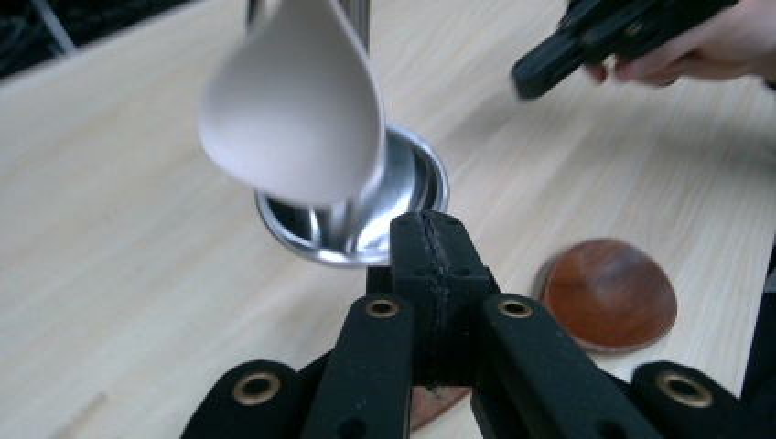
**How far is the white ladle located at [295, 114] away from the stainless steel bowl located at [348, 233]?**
12.4 centimetres.

